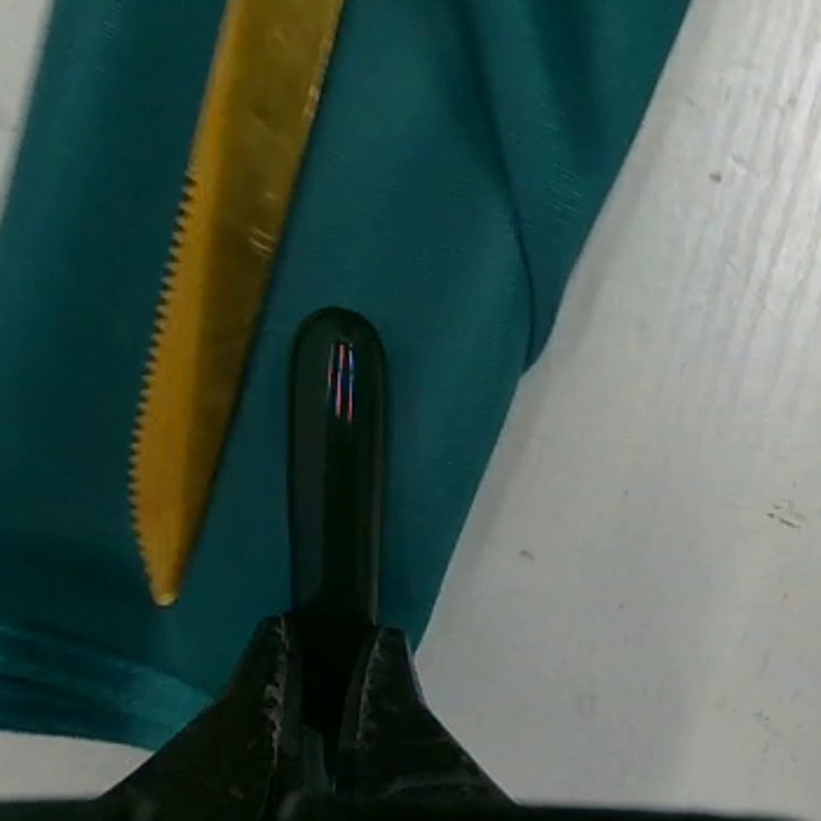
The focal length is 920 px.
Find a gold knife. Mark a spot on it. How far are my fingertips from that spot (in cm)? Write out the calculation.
Where the fingertips would meet: pixel (343, 650), depth ≈ 14.9 cm
Gold knife: pixel (277, 34), depth ≈ 13.3 cm
Ahead = object depth - fingertip depth = 13.3 - 14.9 = -1.6 cm
Right of the fingertips ≈ -0.9 cm
Down from the fingertips ≈ -9.1 cm
Distance = sqrt(ahead^2 + right^2 + down^2) = sqrt((-1.6)^2 + (-0.9)^2 + (-9.1)^2) = 9.3 cm
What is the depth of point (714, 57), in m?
0.140
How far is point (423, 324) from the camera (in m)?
0.140
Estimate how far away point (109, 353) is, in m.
0.144
